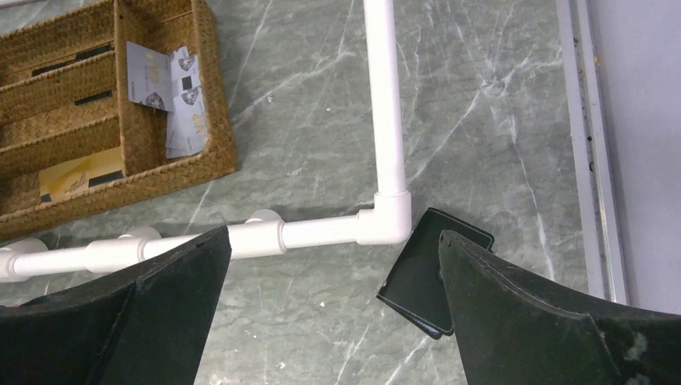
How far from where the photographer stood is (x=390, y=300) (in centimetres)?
34.2

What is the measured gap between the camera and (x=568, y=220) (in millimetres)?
352

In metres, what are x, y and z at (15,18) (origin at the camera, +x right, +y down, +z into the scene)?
(-0.503, -0.269, 0.556)

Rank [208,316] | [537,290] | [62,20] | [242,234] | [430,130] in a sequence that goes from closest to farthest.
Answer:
[537,290]
[208,316]
[242,234]
[430,130]
[62,20]

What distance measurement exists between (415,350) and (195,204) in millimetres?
293

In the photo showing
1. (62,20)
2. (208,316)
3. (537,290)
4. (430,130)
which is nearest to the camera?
(537,290)

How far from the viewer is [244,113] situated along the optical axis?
44.4 centimetres

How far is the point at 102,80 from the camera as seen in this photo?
46.4 cm

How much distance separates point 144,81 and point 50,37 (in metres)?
0.174

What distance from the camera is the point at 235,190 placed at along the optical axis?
42.1 centimetres

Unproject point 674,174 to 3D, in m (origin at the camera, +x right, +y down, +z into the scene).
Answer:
(0.279, -0.015, 0.290)

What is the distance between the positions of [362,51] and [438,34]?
0.305 feet

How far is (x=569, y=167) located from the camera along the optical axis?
36.4 centimetres

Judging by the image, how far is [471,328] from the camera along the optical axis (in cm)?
10.9

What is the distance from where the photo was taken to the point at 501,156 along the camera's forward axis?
37.8cm

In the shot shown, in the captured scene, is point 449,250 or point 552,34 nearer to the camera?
point 449,250

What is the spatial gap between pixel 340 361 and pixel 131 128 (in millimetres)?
340

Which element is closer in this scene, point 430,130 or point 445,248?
point 445,248

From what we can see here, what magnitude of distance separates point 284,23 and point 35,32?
1.072ft

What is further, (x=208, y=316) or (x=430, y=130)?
(x=430, y=130)

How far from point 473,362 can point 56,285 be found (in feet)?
1.654

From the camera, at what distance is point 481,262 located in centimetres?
10.1

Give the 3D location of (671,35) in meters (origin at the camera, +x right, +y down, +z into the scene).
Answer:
(0.277, -0.131, 0.291)
